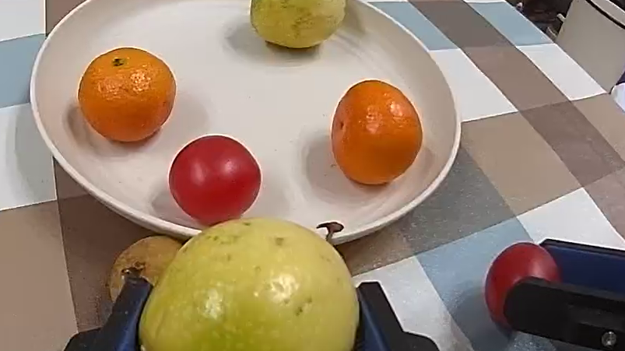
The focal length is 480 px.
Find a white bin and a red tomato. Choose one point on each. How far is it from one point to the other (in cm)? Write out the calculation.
White bin: at (600, 35), depth ≈ 108.9 cm
Red tomato: at (215, 175), depth ≈ 18.7 cm
Gap across the image ≈ 110.2 cm
Depth gap = 108.9 - 18.7 = 90.2 cm
Distance = √(gap across the image² + depth gap²) = √(110.2² + 90.2²) = 142.4 cm
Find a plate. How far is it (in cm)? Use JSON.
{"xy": [272, 98], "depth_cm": 26.8}
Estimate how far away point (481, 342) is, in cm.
18.1
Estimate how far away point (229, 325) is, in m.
0.094
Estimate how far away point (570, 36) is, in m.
1.205
